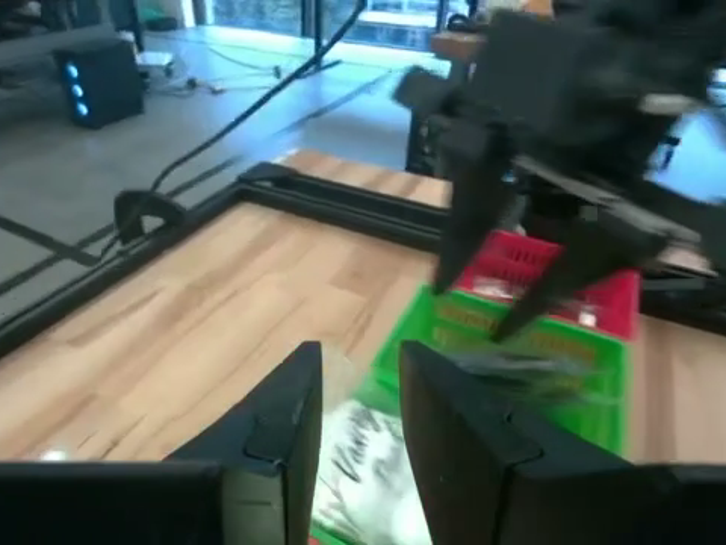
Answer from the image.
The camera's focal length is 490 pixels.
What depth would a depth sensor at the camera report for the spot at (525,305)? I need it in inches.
~8.9 inches
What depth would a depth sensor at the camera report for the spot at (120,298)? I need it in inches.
~17.8 inches
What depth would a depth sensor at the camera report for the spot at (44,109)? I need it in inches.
~132.6 inches
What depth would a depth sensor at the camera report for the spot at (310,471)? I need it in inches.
~3.1 inches
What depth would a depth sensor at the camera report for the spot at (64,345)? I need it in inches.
~15.6 inches
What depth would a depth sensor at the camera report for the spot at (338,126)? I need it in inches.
~129.1 inches
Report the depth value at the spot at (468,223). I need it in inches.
~9.6 inches
